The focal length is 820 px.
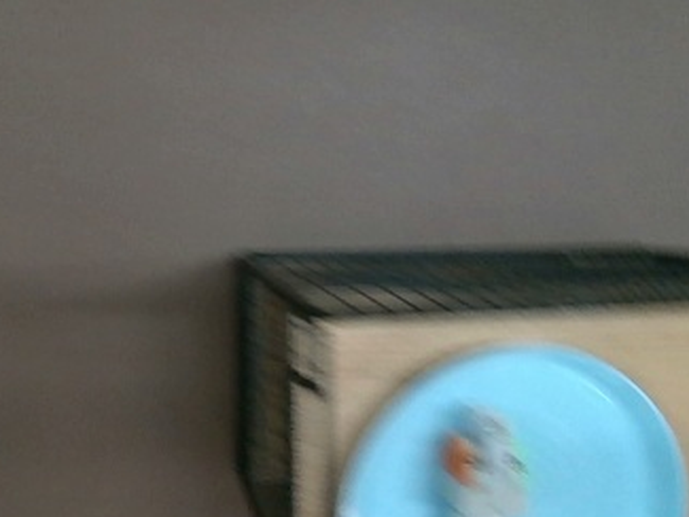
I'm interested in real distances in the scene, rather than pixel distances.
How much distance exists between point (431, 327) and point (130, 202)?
230 millimetres

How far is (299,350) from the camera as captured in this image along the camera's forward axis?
0.412 meters

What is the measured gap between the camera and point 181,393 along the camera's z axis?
0.558 metres

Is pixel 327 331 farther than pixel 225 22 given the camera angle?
No

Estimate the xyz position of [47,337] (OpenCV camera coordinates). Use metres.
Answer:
(-0.200, 0.054, 0.532)

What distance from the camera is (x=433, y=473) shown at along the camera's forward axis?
430mm

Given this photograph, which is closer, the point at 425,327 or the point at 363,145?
the point at 425,327

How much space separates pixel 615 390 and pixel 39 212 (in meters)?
0.362

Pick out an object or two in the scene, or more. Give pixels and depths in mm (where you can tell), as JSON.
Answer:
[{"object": "plate", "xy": [603, 492], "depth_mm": 455}, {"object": "basket", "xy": [276, 439]}]

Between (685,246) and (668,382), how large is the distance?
0.696 ft

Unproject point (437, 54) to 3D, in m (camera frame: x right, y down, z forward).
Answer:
(0.062, -0.139, 0.578)

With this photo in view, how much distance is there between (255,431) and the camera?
54.4 centimetres

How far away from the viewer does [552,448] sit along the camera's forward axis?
446 mm

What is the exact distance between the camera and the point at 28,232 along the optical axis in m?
0.521

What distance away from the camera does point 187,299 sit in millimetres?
553

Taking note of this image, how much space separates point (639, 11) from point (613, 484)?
337mm

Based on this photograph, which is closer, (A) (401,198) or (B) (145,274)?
(B) (145,274)

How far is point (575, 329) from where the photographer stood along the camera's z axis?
440 mm
